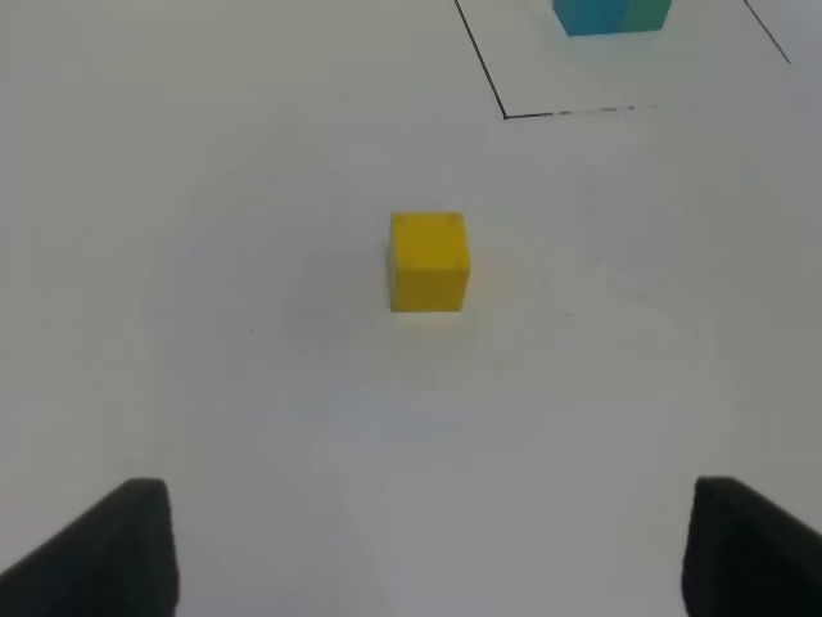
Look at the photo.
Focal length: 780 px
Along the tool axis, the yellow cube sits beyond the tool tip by 28.7 cm.
